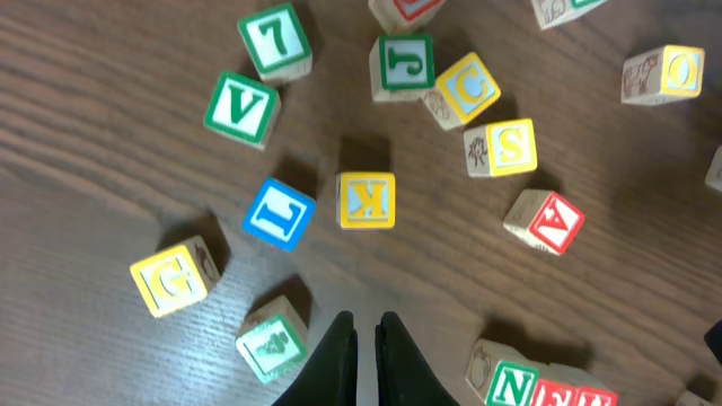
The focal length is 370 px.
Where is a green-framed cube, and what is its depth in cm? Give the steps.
Pixel: (244, 107)
Opposite edges: (212, 98), (274, 122)
Size in the image = √((274 - 212)² + (122 - 98)²) = 66 px
Real size ≈ 3.2 cm
Distance from the camera = focal length × real size / size in the image = 370 × 3.2 / 66 = 17.9 cm
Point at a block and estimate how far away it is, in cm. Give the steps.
Pixel: (176, 276)
Opposite edges: (163, 249), (190, 304)
Size in the image = √((190 - 163)² + (304 - 249)²) = 61 px
Real size ≈ 3.1 cm
Distance from the camera = focal length × real size / size in the image = 370 × 3.1 / 61 = 18.8 cm
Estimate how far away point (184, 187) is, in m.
0.213
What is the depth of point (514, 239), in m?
0.248
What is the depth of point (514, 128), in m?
0.211
